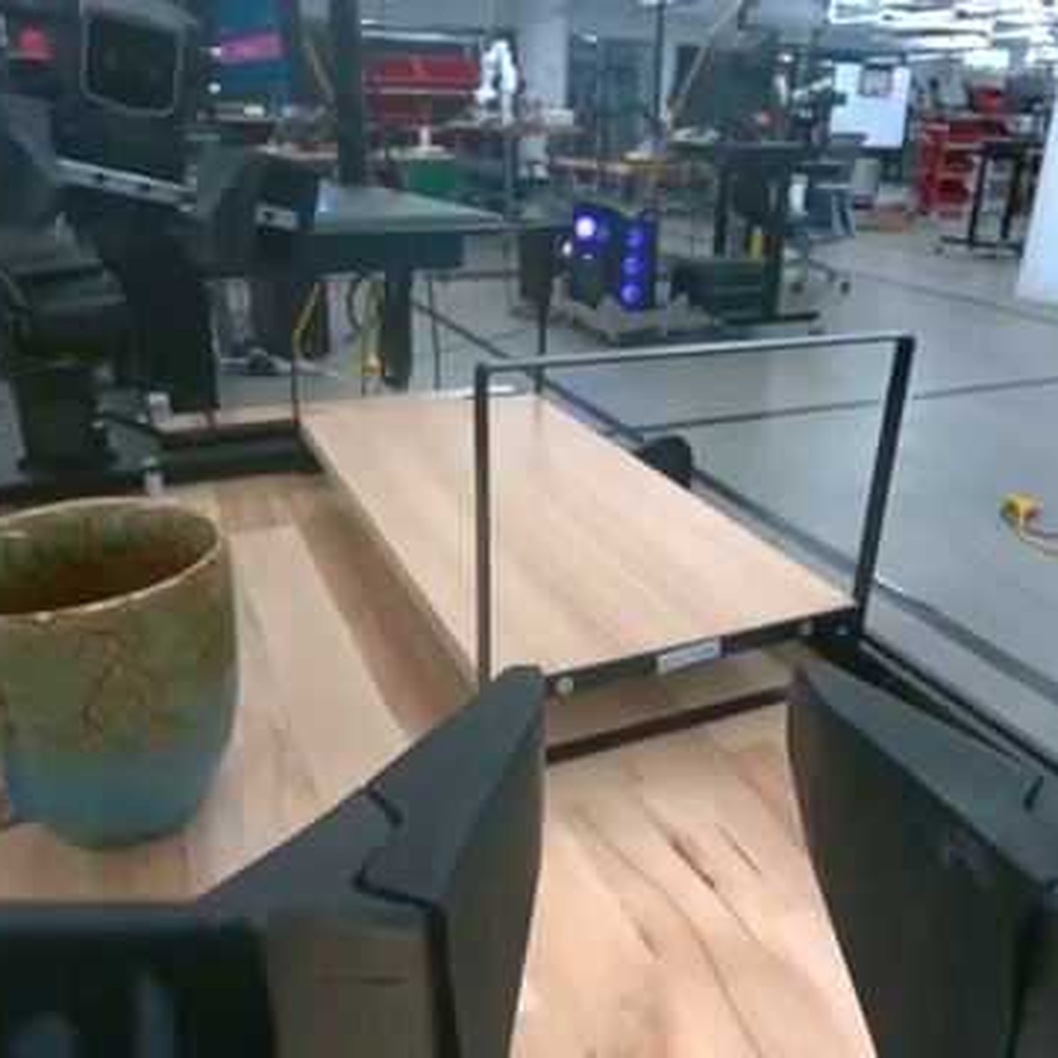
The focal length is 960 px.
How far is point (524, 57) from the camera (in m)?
5.250
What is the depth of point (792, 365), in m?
4.641
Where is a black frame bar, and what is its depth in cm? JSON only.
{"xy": [636, 665], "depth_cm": 43.0}
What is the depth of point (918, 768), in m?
0.076
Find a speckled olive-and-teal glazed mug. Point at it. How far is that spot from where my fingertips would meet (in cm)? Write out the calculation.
Where the fingertips would meet: pixel (668, 696), depth ≈ 10.9 cm
Speckled olive-and-teal glazed mug: pixel (124, 745), depth ≈ 33.1 cm
Ahead = object depth − fingertip depth = 33.1 − 10.9 = 22.2 cm
Right of the fingertips ≈ -16.8 cm
Down from the fingertips ≈ 5.5 cm
Total distance = √(ahead² + right² + down²) = √(22.2² + (-16.8)² + 5.5²) = 28.4 cm
